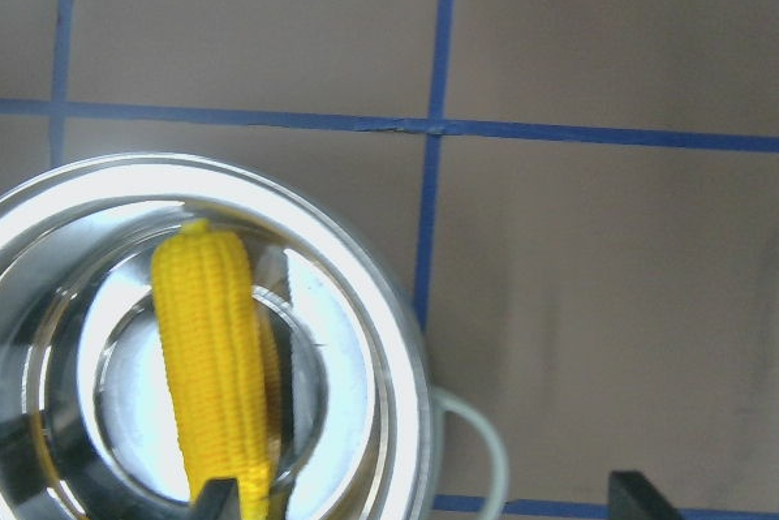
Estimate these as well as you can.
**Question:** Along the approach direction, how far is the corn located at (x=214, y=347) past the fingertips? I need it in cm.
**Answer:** 14.8 cm

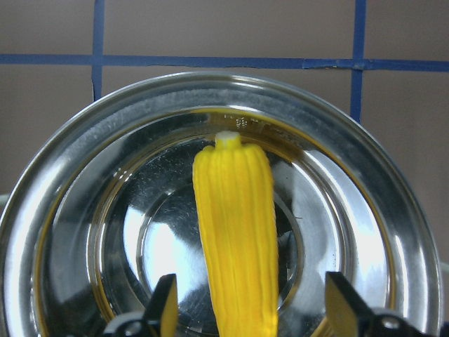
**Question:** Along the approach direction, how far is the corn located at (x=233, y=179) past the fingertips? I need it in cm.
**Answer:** 5.3 cm

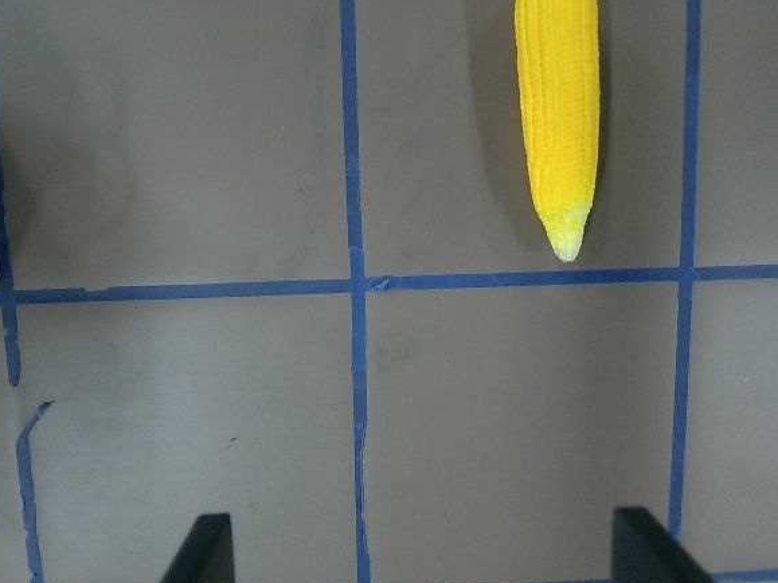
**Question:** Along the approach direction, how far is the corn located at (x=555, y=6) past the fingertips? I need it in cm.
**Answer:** 24.2 cm

